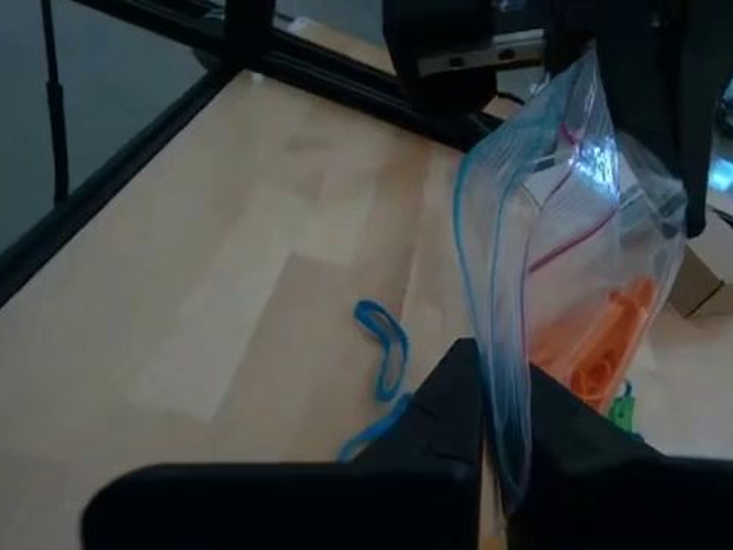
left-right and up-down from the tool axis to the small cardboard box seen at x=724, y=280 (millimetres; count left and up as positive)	-251, -101
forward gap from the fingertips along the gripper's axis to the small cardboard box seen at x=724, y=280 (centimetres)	31
